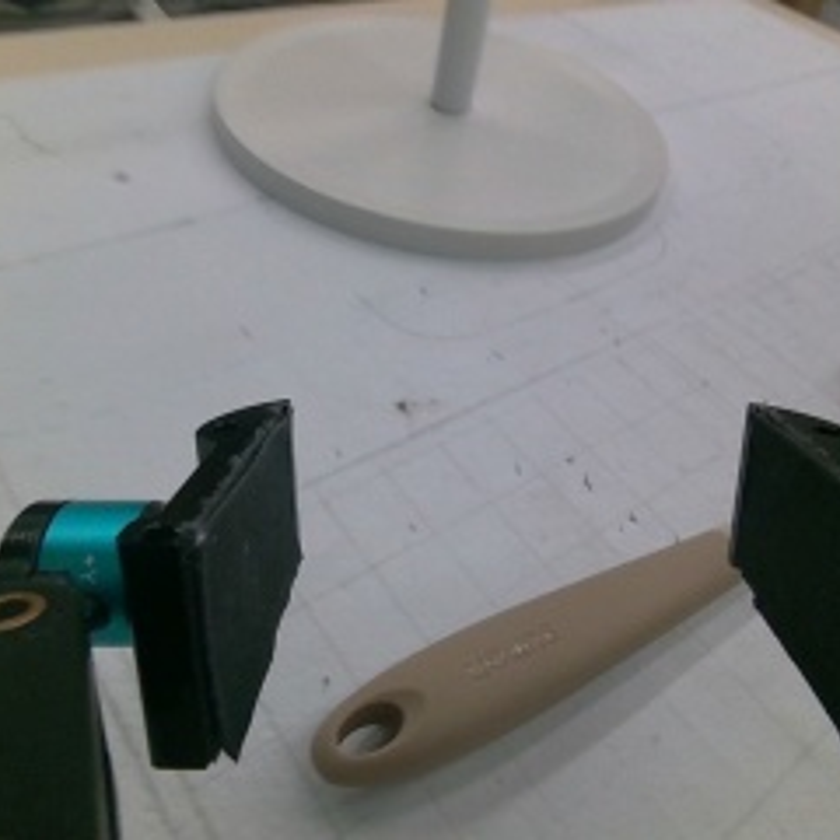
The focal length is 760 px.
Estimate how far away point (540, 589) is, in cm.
19.7
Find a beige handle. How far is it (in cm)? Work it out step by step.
Pixel: (446, 701)
Endpoints: (502, 614), (547, 705)
Apparent size = sqrt((547 - 502)**2 + (705 - 614)**2) = 102 px
Actual size ~ 2.2 cm
Depth = focal length * actual size / apparent size = 760 * 2.2 / 102 = 16.4 cm
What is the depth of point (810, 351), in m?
0.285
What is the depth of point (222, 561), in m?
0.077
